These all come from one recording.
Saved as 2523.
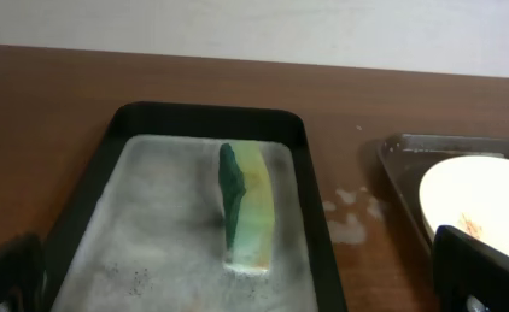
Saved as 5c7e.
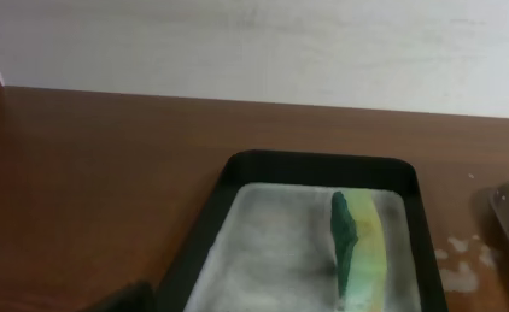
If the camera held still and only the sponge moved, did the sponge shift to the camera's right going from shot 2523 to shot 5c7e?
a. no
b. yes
b.
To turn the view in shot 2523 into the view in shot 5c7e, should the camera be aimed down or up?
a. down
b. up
b.
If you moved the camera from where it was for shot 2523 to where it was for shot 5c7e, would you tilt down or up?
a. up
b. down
a.
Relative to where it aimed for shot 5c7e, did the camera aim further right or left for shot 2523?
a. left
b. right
b.
